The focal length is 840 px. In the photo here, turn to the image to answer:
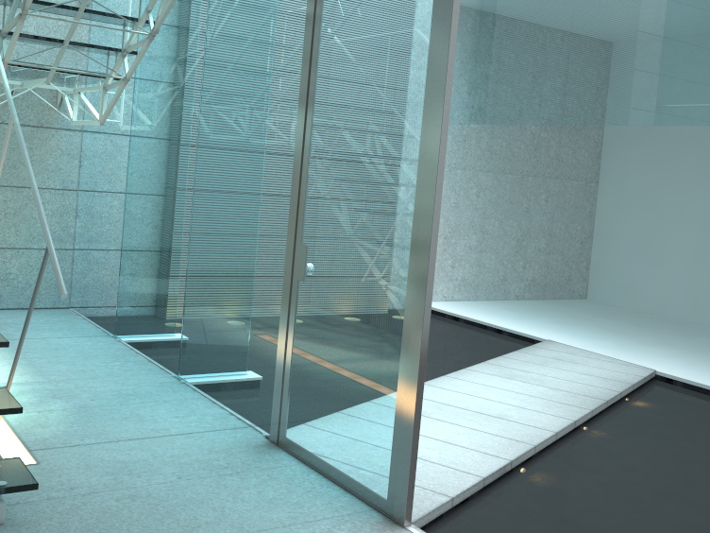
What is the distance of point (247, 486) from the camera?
9.54 ft

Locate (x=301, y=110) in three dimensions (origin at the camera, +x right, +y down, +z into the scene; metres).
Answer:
(-0.21, -0.61, 3.23)

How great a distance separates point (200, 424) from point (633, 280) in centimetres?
593

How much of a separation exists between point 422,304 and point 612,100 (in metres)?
3.73

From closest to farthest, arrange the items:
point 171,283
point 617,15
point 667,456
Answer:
point 667,456, point 171,283, point 617,15

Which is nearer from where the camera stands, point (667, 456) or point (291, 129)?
point (291, 129)

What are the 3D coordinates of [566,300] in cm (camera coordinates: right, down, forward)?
(212, 34, 851)

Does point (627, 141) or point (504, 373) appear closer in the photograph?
point (504, 373)

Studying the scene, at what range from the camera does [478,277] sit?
7.88 meters

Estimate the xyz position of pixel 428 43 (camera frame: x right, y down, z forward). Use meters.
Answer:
(0.23, -0.71, 2.62)

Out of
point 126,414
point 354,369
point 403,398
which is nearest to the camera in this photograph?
point 403,398

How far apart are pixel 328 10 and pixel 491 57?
3885 mm

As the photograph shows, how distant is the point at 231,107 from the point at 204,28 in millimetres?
534

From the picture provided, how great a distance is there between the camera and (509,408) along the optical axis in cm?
423

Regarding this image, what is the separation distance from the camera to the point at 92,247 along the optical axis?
5.30 metres

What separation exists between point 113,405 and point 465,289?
184 inches

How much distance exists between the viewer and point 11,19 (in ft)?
13.0

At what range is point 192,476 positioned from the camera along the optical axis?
294 centimetres

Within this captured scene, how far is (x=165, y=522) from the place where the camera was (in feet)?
8.41

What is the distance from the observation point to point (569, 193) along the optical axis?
845 centimetres

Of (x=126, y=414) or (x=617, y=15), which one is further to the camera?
(x=617, y=15)

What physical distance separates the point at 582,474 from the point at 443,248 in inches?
164

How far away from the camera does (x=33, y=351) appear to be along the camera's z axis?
4.44 metres
